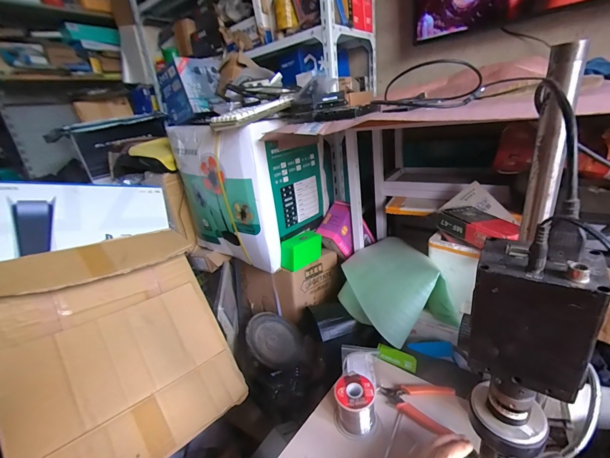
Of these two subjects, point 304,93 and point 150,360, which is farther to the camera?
point 304,93

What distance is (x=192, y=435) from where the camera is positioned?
617 mm

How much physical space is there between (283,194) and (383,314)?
0.48 metres

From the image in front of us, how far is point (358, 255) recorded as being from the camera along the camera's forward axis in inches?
41.62

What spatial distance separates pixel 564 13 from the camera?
905 millimetres

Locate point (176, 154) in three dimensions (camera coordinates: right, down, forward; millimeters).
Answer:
(-469, -272, 1059)

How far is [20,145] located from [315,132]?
1.93m

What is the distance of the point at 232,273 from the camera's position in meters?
1.11

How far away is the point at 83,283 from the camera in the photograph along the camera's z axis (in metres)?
0.66

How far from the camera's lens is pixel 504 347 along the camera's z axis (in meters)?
0.20

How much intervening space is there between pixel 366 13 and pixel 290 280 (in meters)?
1.11

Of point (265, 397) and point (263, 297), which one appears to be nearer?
point (265, 397)

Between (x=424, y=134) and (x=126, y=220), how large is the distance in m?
1.46

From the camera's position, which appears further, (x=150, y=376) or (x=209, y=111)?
(x=209, y=111)

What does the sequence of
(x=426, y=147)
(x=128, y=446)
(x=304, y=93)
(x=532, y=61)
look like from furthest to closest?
(x=426, y=147), (x=532, y=61), (x=304, y=93), (x=128, y=446)

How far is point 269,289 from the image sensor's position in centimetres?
111.9

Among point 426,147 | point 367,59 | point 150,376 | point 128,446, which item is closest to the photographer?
point 128,446

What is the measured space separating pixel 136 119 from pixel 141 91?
16.0cm

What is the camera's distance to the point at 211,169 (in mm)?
929

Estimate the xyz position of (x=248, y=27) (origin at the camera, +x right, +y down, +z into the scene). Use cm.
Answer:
(-22.2, -78.9, 113.4)

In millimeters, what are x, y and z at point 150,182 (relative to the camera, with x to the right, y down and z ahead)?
(-647, -196, 1208)

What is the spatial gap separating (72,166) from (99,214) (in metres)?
0.90

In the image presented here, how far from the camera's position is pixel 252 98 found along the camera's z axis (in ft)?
2.87
